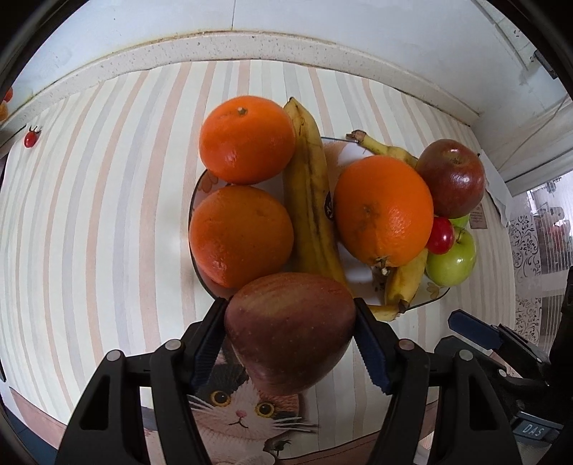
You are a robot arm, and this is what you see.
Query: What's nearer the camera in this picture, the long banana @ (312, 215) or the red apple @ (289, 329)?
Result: The red apple.
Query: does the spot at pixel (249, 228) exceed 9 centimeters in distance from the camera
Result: Yes.
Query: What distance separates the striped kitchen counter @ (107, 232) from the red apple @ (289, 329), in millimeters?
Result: Approximately 180 millimeters.
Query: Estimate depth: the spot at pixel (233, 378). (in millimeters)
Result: Approximately 148 millimeters.
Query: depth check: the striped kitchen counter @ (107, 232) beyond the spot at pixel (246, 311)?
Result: Yes.
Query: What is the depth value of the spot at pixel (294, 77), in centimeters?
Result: Approximately 22.9 centimeters.
